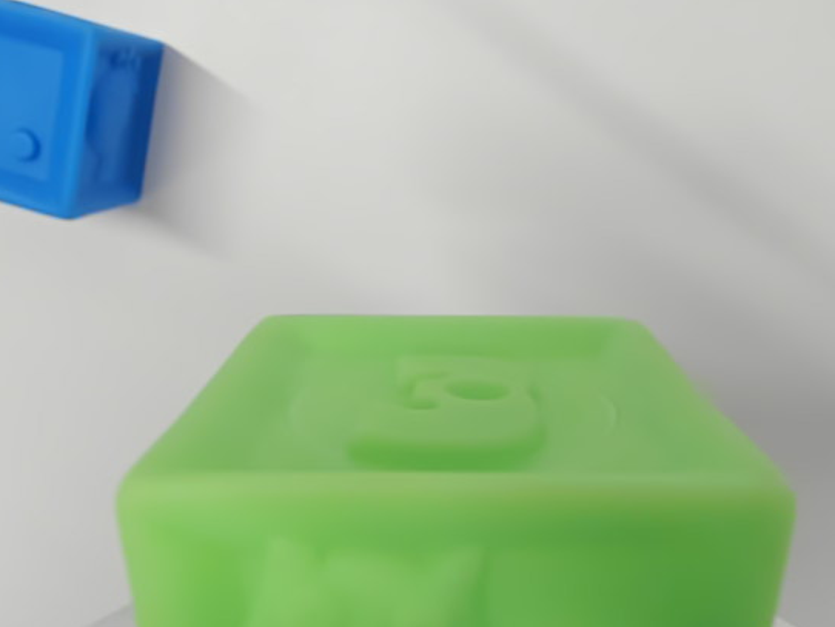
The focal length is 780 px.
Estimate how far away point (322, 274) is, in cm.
27.8
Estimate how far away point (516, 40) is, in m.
0.256
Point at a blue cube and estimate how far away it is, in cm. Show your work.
Position in the image: (57, 88)
Edge pixels: (32, 209), (62, 14)
Size in pixels = √((62 - 32)² + (209 - 14)²) = 197 px
Real size ≈ 5.4 cm
Depth = focal length × real size / size in pixels = 780 × 5.4 / 197 = 21.4 cm
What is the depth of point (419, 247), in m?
0.275
